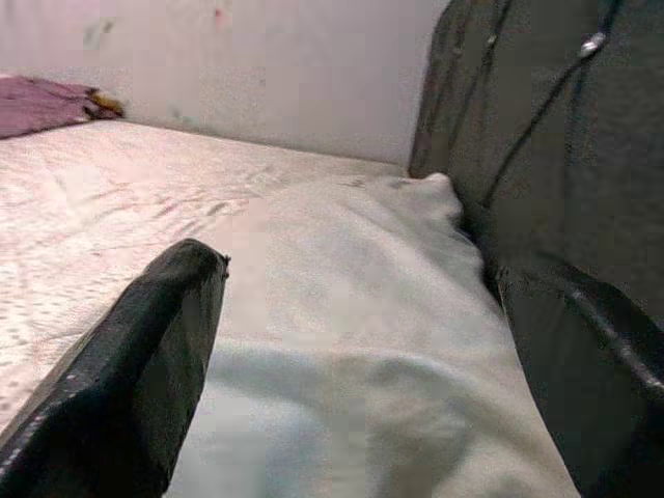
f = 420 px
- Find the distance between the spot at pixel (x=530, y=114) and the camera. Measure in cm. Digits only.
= 37.0
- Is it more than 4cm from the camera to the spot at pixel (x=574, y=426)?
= yes
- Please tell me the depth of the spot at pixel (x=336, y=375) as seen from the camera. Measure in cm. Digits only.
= 20.5
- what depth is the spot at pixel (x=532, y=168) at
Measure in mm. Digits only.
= 344
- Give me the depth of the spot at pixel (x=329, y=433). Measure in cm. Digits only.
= 18.8
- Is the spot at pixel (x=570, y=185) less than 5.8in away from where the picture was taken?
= no
